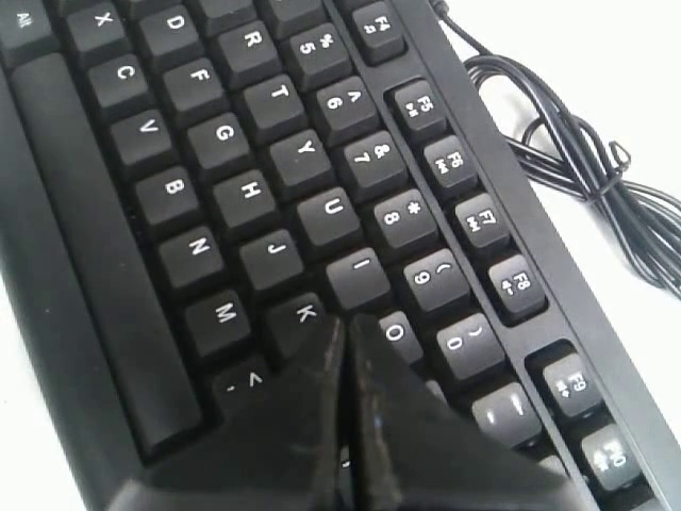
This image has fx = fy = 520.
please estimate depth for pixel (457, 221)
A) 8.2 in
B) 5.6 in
B
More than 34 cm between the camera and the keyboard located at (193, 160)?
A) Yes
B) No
B
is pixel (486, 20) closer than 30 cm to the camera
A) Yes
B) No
A
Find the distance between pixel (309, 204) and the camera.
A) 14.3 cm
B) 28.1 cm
A
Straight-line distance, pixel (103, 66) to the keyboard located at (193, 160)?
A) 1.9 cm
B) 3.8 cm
B
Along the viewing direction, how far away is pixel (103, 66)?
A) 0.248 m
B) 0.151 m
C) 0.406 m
B
